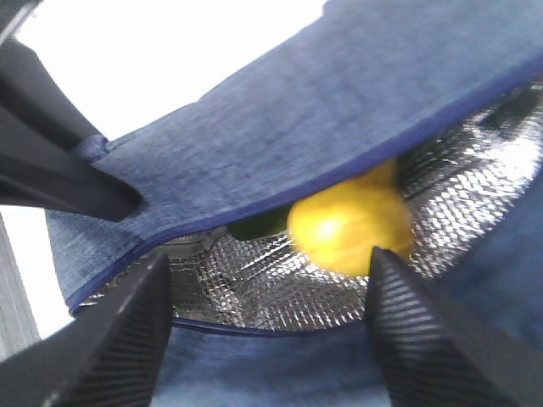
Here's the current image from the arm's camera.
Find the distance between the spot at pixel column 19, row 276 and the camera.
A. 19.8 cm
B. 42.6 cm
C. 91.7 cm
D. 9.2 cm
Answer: B.
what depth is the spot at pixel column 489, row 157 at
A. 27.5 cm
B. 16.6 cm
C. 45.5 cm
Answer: A.
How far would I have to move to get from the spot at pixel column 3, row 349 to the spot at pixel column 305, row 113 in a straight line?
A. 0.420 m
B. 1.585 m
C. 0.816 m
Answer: A.
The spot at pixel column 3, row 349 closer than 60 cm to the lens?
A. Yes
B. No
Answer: A.
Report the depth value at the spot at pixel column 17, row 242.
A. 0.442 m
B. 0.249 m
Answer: A.
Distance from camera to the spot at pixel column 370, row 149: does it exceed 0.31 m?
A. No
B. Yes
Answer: A.
